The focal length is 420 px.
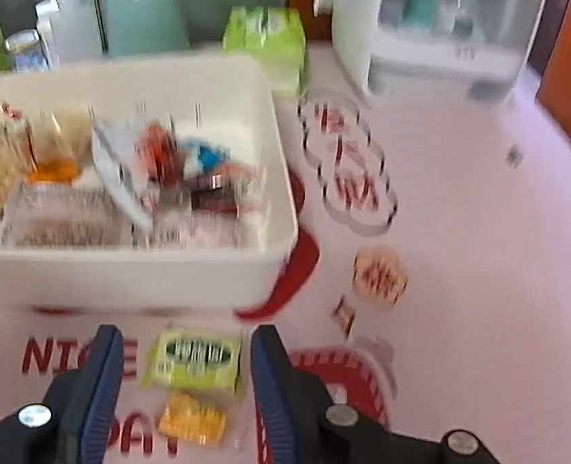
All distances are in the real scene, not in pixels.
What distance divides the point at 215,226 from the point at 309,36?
42.6 cm

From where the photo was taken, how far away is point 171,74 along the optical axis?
38.9cm

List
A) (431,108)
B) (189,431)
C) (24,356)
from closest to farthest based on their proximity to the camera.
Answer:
(189,431) → (24,356) → (431,108)

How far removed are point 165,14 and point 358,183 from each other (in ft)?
1.010

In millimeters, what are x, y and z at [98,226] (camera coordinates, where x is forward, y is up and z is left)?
(290, 4, 139)

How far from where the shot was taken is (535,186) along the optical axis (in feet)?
1.503

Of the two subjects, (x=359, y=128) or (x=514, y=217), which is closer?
(x=514, y=217)

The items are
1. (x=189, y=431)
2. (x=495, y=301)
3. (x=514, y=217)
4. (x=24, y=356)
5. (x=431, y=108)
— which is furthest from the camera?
(x=431, y=108)

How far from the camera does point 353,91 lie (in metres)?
0.524

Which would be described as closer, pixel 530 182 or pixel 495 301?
pixel 495 301

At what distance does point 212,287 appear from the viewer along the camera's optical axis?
276mm

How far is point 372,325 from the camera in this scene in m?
0.321

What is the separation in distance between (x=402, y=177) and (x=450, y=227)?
0.076 m

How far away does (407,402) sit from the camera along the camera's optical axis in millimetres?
284

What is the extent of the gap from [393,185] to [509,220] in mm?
142

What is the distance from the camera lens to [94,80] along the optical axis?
0.375 m

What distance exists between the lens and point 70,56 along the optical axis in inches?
18.18

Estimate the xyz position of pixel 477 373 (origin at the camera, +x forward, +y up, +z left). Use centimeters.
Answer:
(30.4, -11.2, -16.4)

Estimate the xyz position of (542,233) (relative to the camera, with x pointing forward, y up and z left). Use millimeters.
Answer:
(410, -3, -296)

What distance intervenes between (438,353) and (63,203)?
32.1 centimetres

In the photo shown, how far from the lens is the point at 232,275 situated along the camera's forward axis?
0.263 m

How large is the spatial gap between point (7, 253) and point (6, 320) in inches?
3.70

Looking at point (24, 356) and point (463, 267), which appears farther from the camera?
point (463, 267)
